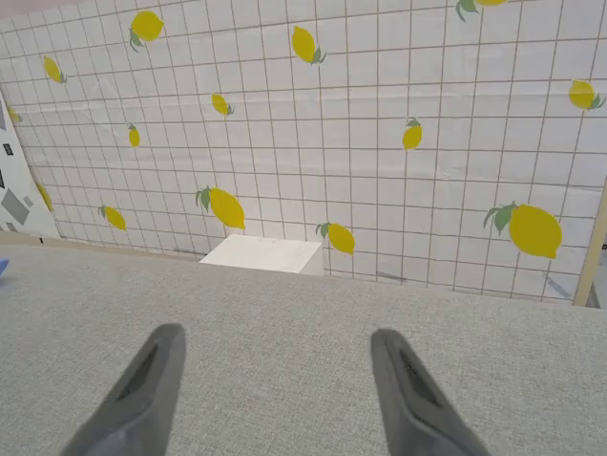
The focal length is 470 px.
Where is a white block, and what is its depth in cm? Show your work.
Pixel: (245, 251)
Opposite edges: (214, 248), (321, 259)
Span in the image = √((321 − 214)² + (259 − 248)²) = 108 px
Physical span ≈ 23.0 cm
Depth = focal length × physical span / span in the image = 470 × 23.0 / 108 = 100.1 cm
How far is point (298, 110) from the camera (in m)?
0.84
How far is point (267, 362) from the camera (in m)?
0.32
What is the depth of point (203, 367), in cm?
31.7
